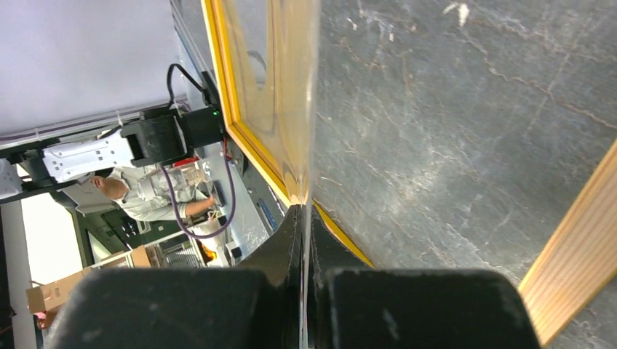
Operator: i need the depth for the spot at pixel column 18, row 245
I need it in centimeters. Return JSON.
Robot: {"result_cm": 359.4}
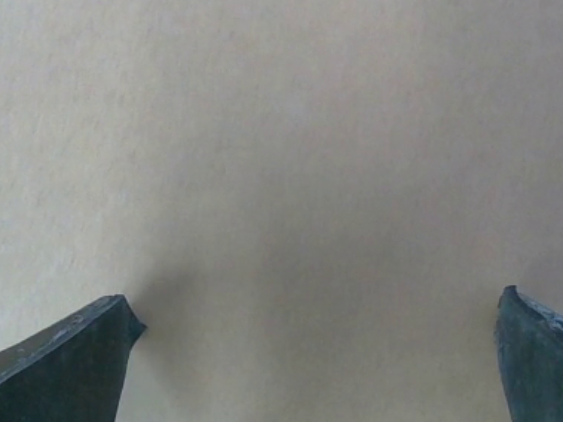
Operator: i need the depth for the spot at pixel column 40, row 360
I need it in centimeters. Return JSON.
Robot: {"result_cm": 10.2}
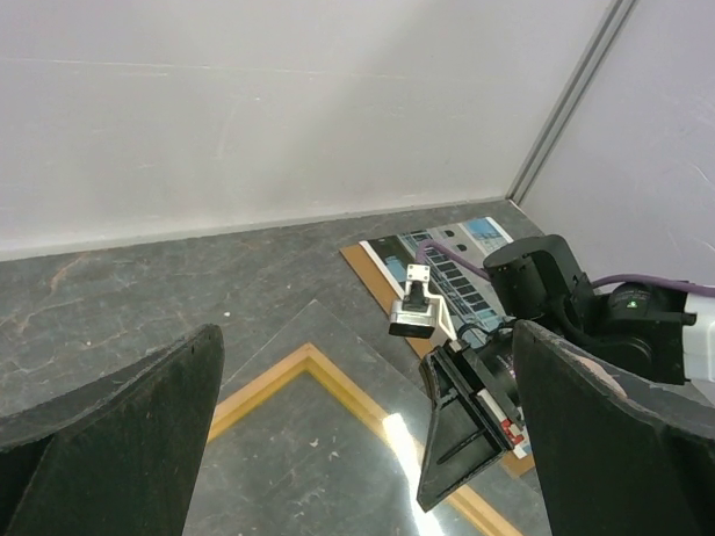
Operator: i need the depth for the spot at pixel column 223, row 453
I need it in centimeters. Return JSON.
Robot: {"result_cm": 51.4}
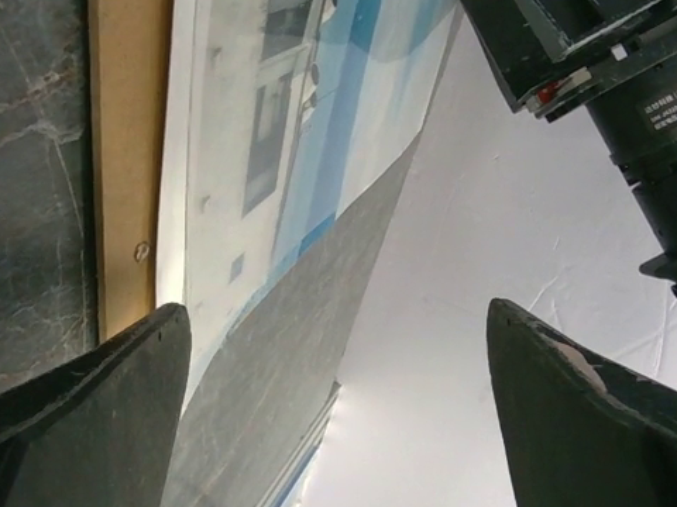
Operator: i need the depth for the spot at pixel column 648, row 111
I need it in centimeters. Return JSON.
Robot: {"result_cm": 30.6}
